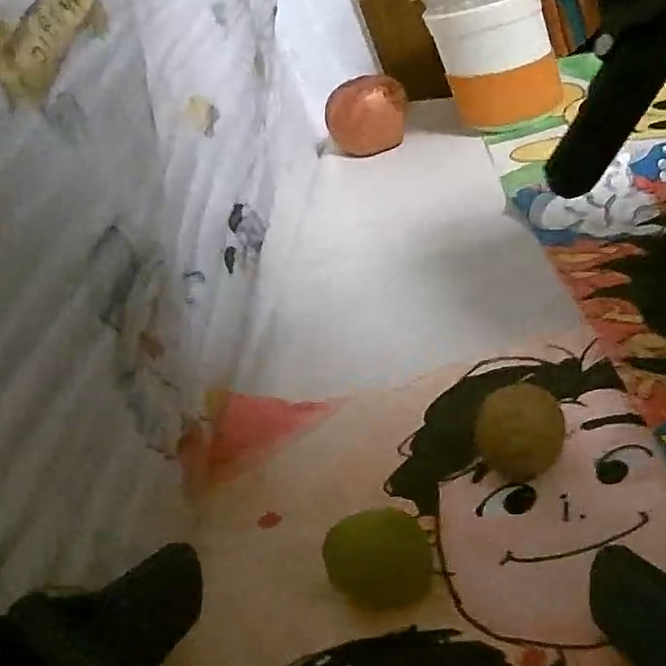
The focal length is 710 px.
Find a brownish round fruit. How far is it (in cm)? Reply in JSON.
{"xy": [519, 431], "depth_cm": 19.5}
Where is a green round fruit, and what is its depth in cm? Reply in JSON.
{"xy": [378, 560], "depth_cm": 17.3}
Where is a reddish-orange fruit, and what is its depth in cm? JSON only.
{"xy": [364, 115], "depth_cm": 49.1}
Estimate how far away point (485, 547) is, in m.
0.19
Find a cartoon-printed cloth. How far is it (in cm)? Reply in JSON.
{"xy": [291, 483], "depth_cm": 22.7}
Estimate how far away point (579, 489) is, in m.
0.19
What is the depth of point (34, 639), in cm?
7.9
